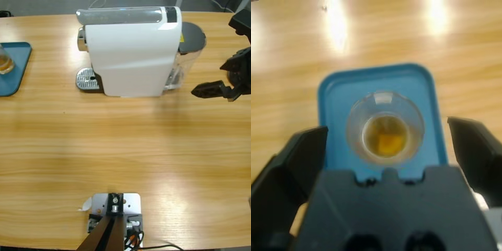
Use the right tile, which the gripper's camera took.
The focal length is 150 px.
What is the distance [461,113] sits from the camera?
0.22m

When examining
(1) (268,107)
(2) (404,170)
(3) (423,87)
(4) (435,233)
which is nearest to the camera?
(4) (435,233)

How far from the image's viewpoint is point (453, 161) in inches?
8.17

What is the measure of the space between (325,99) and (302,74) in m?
0.06

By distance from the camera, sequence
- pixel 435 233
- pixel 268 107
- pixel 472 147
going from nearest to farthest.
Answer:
pixel 435 233, pixel 472 147, pixel 268 107

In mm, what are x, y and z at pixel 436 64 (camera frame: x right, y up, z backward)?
(93, 95, -240)

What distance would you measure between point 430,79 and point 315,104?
176mm

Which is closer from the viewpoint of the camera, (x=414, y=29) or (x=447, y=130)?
(x=447, y=130)

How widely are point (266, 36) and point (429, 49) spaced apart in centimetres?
27.2

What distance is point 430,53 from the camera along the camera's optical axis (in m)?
0.24

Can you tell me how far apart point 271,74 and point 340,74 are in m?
0.12

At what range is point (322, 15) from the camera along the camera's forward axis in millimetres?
279

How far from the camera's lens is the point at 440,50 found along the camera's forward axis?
244 millimetres

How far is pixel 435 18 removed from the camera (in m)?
0.26

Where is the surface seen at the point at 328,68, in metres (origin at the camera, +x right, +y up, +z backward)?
(-0.075, 0.090, -0.257)

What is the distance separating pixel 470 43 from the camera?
0.791 feet

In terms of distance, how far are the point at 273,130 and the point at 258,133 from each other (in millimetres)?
25

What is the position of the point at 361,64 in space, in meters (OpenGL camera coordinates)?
(-0.023, 0.095, -0.252)

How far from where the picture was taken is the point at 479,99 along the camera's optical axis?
0.22 meters

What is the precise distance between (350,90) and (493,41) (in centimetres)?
23.9

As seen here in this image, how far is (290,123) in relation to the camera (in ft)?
0.80

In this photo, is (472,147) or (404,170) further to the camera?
(404,170)

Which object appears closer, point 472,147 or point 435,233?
point 435,233
